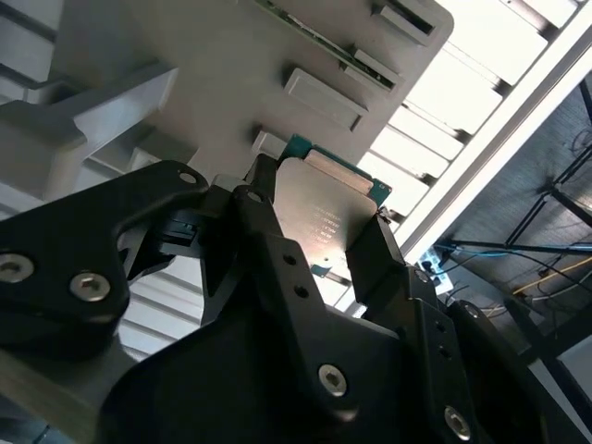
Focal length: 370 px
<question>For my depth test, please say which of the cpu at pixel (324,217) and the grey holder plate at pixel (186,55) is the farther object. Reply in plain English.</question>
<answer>It would be the grey holder plate.</answer>
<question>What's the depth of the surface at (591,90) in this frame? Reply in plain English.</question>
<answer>Somewhere near 1009mm.</answer>
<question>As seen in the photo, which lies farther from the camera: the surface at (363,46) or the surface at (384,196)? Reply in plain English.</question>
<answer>The surface at (363,46) is the more distant one.</answer>
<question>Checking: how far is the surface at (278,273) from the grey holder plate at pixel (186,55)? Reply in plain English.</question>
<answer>Best guess: 209mm.</answer>
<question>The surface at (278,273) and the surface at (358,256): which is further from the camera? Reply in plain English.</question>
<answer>Probably the surface at (358,256).</answer>
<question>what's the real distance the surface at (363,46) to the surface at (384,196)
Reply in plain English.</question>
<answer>~135mm</answer>
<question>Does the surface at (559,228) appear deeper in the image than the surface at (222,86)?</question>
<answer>yes</answer>
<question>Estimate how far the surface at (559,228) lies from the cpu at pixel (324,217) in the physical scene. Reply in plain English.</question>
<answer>Best guess: 1426mm.</answer>
